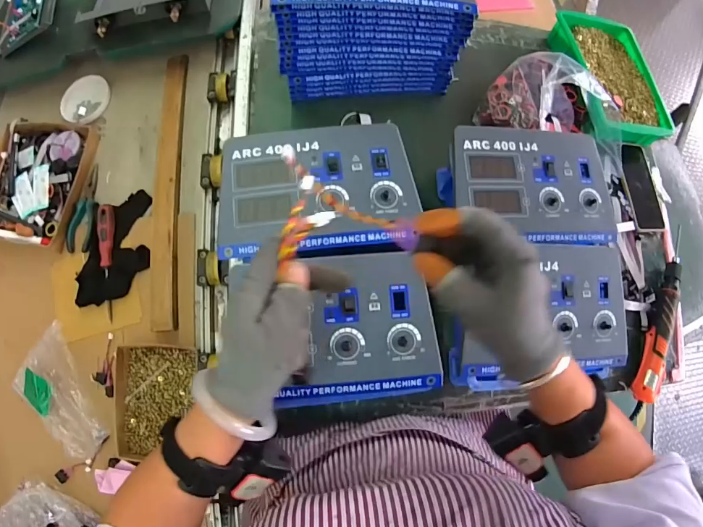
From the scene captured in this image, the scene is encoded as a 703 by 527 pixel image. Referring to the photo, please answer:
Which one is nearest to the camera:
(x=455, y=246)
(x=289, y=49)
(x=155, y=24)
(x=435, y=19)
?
(x=455, y=246)

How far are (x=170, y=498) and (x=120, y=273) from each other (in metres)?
0.440

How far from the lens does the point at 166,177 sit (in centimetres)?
64.3

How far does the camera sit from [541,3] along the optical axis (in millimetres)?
751

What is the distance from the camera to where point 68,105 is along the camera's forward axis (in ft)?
2.249

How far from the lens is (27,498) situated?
0.504 meters

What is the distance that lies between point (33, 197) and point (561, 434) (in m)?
0.814

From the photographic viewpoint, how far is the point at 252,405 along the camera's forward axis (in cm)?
29.0

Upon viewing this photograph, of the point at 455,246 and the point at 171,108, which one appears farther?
the point at 171,108

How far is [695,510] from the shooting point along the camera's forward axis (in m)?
0.211

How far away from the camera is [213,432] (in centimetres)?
28.2

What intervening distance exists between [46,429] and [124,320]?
0.232 metres

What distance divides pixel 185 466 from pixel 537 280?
0.275m

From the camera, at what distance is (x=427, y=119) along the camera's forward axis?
0.639 m

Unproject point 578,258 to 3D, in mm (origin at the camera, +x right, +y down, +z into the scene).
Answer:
(275, -11, 489)

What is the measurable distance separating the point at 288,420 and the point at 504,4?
32.82 inches

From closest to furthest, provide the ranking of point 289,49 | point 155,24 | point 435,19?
point 435,19
point 289,49
point 155,24

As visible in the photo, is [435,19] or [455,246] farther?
[435,19]

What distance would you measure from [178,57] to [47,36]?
0.293 m

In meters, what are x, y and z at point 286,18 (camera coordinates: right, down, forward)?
(-0.070, -0.285, 0.454)

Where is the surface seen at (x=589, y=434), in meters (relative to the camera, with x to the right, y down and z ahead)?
(0.184, 0.126, 0.287)

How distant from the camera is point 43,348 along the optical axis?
1.928 feet
